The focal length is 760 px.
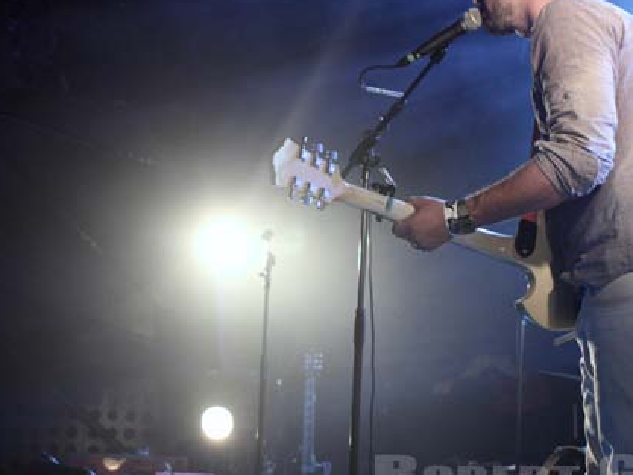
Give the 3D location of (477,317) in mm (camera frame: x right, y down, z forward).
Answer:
(1823, 913, 8858)

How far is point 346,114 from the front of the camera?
24.6 ft

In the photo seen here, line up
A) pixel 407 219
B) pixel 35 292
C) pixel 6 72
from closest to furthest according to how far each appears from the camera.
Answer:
pixel 407 219 < pixel 6 72 < pixel 35 292

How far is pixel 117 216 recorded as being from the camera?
7.02m

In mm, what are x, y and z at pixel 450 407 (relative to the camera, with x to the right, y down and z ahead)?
(1337, 1708, 7831)

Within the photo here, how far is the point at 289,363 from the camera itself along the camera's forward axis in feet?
28.1

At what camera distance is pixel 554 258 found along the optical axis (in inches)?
86.6

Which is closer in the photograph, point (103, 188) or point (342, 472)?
point (103, 188)

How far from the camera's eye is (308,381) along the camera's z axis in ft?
25.2

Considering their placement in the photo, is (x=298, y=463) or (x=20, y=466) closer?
(x=20, y=466)

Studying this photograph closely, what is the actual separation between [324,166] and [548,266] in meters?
0.99

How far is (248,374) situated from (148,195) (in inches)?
76.8

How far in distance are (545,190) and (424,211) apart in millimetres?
525

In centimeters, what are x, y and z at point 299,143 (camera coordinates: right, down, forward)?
(-7, -38, 305)

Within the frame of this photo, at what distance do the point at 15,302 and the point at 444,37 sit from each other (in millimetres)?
4899

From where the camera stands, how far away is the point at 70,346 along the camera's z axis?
675 cm

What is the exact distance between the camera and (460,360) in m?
8.74

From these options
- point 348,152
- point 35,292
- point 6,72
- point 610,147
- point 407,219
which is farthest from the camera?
point 348,152

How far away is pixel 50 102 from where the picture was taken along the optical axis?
6.37m

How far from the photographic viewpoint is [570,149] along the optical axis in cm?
182

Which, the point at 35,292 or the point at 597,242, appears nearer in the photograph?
the point at 597,242

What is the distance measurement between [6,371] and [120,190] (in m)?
1.89

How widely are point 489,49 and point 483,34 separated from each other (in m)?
0.19
